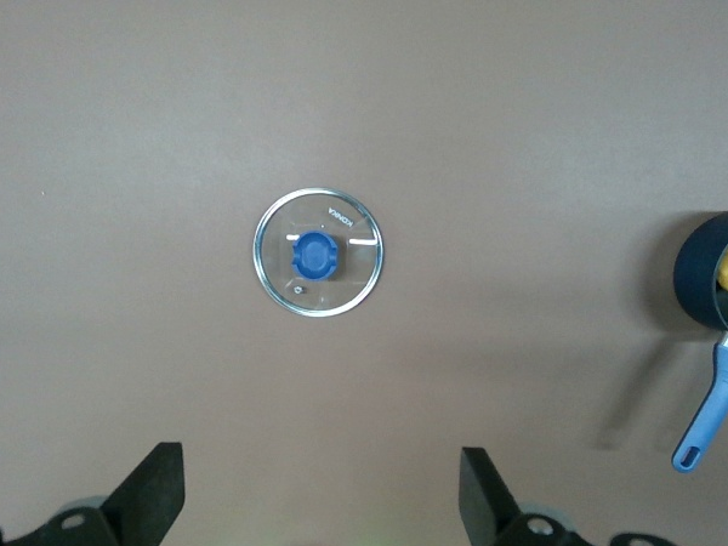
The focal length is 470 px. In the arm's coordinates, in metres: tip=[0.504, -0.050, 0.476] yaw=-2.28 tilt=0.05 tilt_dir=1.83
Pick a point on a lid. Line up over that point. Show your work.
Lid: pixel (319, 254)
Spot straight below the gripper: (355, 295)
Error right in the picture ≈ -0.042 m
Error up in the picture ≈ 0.059 m
Picture right, in the arm's axes = (cos(yaw), sin(yaw)) = (cos(-2.28), sin(-2.28)) = (-0.651, -0.759)
Picture up, in the arm's axes = (-sin(yaw), cos(yaw)) = (0.759, -0.651)
Move = error right * picture right + error up * picture up = -0.042 * (-0.651, -0.759) + 0.059 * (0.759, -0.651) = (0.072, -0.007) m
Goal = tip + move = (0.504, -0.050) + (0.072, -0.007) = (0.576, -0.057) m
Length of the move = sqrt(0.072^2 + (-0.007)^2) = 0.072 m
Lined up already (within 0.02 m)? 0.072 >= 0.02, so no
